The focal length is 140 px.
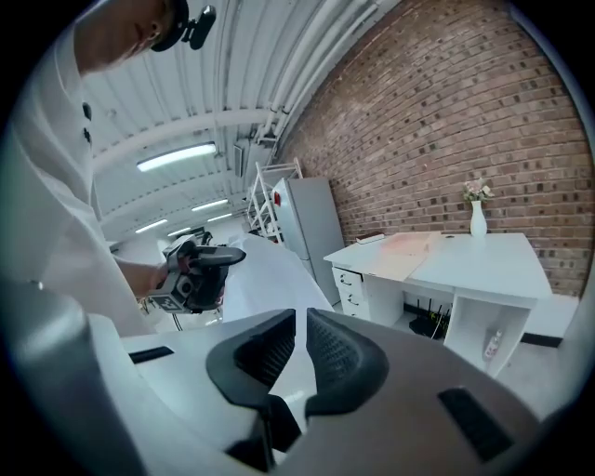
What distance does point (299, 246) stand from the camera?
159.5cm

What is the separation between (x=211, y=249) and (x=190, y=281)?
0.233 ft

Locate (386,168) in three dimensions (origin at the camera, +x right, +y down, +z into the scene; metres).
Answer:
(0.780, -0.601, 1.046)

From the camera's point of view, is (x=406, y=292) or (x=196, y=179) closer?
(x=406, y=292)

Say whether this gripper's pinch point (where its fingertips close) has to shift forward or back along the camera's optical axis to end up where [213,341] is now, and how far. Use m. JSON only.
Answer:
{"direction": "back", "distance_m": 0.052}

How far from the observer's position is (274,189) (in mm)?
1706

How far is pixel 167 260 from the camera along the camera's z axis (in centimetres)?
20.2

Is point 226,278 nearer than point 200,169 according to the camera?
Yes

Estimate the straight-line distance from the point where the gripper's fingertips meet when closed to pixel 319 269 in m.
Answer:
1.542

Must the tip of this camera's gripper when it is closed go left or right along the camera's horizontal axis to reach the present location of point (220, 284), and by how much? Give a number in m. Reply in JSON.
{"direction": "left", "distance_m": 0.133}

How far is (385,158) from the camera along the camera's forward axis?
1.020 meters

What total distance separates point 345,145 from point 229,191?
192.73 inches

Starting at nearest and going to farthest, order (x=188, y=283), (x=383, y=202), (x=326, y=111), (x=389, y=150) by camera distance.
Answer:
1. (x=188, y=283)
2. (x=389, y=150)
3. (x=383, y=202)
4. (x=326, y=111)

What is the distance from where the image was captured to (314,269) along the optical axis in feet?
5.146

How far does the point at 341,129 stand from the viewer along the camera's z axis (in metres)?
1.301

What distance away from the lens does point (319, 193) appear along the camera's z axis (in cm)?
161.8

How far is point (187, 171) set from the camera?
2962mm

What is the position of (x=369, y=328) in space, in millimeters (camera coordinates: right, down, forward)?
(42, 54, 69)

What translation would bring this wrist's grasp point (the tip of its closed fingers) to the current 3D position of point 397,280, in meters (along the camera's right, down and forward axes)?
(0.443, 0.136, 0.418)

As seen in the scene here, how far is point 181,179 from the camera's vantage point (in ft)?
10.460

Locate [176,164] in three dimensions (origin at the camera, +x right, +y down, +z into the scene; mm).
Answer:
(-2876, -1734, 2501)

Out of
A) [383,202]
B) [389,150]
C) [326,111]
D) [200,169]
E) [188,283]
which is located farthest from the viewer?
[200,169]

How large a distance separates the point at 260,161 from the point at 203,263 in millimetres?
3488

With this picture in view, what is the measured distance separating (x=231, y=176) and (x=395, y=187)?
14.418 ft

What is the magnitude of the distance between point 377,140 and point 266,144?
222.1cm

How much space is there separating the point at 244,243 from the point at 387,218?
1340 millimetres

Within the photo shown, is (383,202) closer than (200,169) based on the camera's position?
Yes
